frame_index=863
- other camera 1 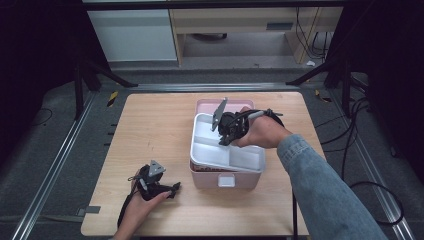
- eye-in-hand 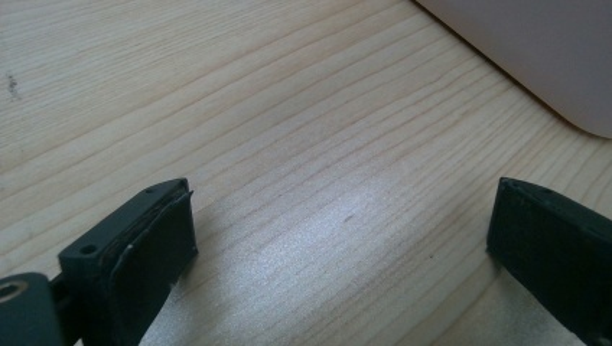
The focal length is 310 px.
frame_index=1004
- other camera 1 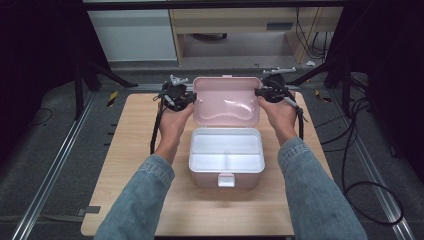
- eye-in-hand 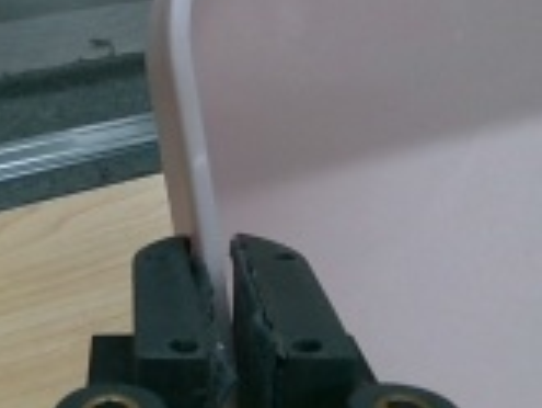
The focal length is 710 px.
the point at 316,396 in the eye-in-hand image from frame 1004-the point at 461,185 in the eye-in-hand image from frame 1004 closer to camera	the point at 316,396 in the eye-in-hand image from frame 1004
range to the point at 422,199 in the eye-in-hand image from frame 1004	190 millimeters
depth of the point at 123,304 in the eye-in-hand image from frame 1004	346 millimeters
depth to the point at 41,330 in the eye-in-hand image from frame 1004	325 millimeters
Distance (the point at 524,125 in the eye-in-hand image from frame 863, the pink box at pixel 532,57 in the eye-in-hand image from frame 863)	25 millimeters
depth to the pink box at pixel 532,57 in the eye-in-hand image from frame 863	118 millimeters
